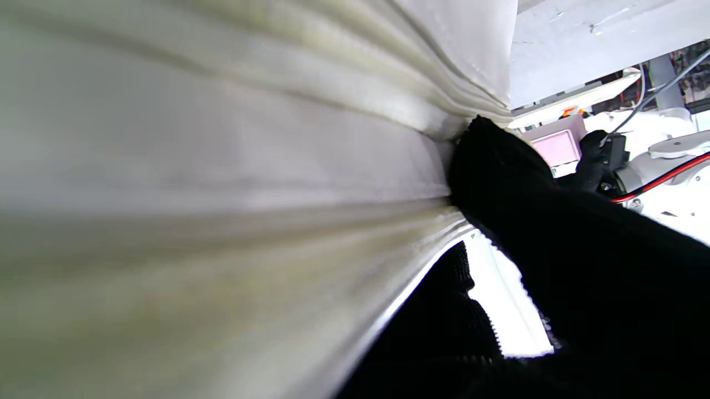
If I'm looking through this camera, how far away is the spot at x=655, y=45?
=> Its depth is about 0.54m.
